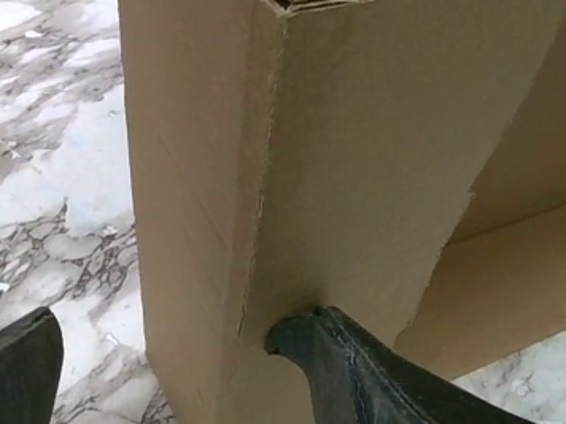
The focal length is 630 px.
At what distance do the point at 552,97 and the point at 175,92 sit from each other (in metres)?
0.169

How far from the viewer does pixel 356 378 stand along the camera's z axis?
0.103 m

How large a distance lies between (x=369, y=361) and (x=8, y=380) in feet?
0.204

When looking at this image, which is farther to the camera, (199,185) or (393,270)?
(393,270)

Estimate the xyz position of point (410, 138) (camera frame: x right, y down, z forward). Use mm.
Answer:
(23, -13, 118)

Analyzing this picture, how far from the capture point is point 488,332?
26.6cm

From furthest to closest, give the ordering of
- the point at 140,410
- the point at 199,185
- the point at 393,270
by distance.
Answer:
the point at 140,410
the point at 393,270
the point at 199,185

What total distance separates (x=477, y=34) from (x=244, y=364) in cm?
8.7

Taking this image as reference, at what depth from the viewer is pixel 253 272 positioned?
0.121 meters

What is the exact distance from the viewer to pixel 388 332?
0.621ft

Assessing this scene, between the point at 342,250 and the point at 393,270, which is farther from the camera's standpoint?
the point at 393,270

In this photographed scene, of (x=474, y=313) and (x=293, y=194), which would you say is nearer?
(x=293, y=194)

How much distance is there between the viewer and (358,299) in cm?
15.8

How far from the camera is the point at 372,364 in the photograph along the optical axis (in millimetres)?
104

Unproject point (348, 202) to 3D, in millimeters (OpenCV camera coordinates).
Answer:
(12, -2, 122)

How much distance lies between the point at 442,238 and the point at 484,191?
0.118 meters

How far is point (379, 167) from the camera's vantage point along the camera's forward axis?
119mm

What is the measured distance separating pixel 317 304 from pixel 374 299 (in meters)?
0.024

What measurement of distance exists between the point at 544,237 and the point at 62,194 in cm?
23.2

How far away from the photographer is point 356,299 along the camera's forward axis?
158 millimetres

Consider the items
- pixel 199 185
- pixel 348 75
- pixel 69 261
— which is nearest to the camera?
pixel 348 75

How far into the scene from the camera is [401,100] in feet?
0.353

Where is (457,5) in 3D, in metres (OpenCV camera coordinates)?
(0.026, -0.031, 0.097)
